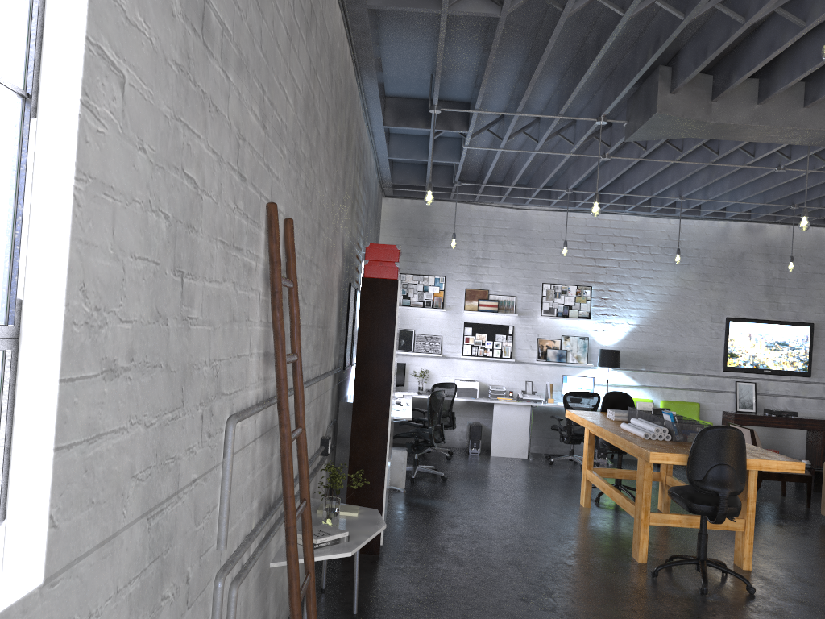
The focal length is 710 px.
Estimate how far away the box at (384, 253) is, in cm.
543.8
